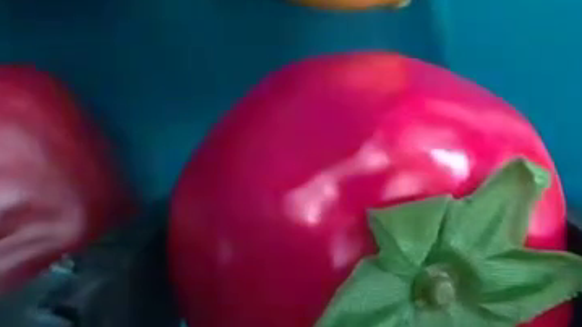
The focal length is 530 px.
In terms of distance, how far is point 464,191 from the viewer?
70 millimetres

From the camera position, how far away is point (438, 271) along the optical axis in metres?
0.066

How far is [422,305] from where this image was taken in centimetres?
6.7

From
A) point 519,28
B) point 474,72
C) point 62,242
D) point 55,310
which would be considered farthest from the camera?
point 474,72

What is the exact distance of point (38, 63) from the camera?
150 millimetres

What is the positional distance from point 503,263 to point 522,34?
0.258 ft

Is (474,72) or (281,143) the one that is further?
(474,72)

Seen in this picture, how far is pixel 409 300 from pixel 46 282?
47 millimetres

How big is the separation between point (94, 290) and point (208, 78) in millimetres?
101

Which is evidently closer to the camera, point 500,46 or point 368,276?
point 368,276

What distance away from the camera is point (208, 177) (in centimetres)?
7.8

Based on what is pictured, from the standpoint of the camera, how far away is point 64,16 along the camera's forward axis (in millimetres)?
146

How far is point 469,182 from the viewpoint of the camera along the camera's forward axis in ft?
0.230

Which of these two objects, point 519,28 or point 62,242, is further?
point 519,28

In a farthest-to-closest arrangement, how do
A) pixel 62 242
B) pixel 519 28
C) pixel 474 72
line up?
pixel 474 72, pixel 519 28, pixel 62 242

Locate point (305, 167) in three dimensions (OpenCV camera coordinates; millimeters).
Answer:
(2, 0, 70)

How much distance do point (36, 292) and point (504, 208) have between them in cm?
6.1

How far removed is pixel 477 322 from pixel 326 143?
0.030 metres

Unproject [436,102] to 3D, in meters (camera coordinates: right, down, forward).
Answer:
(0.021, -0.009, 0.074)

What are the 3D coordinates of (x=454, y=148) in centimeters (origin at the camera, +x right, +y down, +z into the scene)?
(2.2, -0.2, 7.1)

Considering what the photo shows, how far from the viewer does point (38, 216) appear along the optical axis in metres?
0.100

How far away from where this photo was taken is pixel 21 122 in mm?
101
